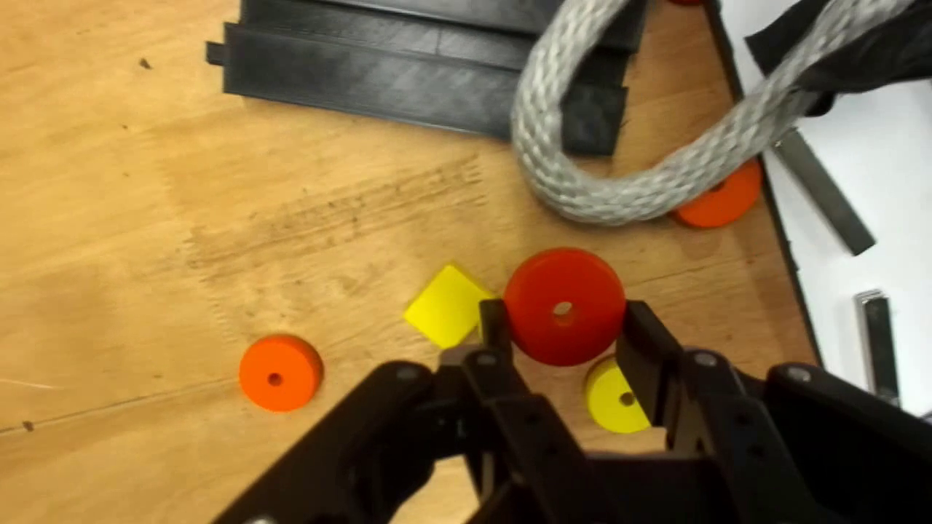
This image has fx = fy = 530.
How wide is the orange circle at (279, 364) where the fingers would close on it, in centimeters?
I'd say 3.6 centimeters.
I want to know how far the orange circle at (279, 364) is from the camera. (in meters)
Maybe 0.241 meters.
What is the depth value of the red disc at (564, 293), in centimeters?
About 15.9 centimeters.
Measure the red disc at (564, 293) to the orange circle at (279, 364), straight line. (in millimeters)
Around 144 millimeters, point to point.
